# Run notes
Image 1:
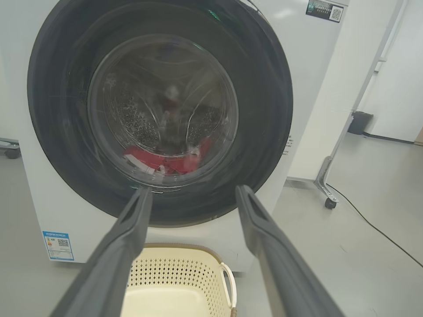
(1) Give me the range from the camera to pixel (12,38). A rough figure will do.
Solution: ~9 inches.
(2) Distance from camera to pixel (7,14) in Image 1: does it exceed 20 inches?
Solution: No.
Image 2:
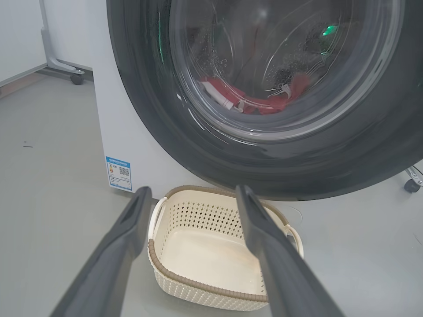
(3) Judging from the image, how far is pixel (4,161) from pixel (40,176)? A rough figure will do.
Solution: ~4 inches.
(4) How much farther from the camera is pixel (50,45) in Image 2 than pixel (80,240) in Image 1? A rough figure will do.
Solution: 10 inches.
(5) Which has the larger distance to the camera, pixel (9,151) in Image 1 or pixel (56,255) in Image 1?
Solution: Pixel (9,151) in Image 1.
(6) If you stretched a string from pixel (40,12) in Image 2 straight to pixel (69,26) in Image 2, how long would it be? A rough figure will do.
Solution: ~4 inches.
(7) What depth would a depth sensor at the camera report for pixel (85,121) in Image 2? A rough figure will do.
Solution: ~24 inches.
